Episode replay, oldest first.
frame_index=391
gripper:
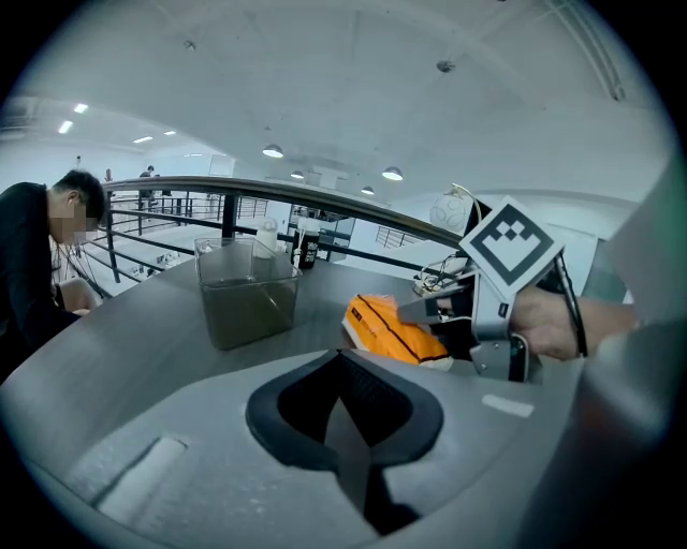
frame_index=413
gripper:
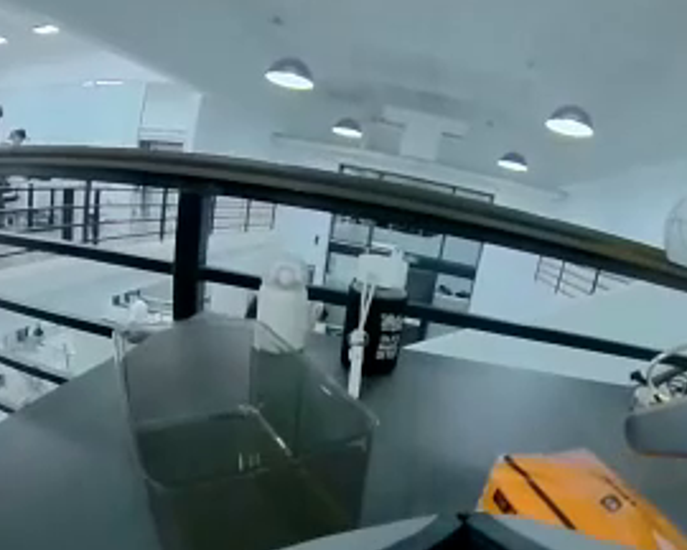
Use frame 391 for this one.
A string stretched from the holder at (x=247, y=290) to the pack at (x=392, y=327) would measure 18.7cm.
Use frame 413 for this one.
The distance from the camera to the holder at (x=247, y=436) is 35.8cm.
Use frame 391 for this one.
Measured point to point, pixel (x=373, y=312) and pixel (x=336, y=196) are 58.9cm apart.
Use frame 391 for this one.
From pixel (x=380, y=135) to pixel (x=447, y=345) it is 444.8cm.
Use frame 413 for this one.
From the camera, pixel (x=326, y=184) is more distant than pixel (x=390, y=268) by 22.4cm.
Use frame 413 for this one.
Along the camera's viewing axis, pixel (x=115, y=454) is 30.3cm out.
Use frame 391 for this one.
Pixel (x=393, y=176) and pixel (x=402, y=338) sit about 435.1cm from each other.
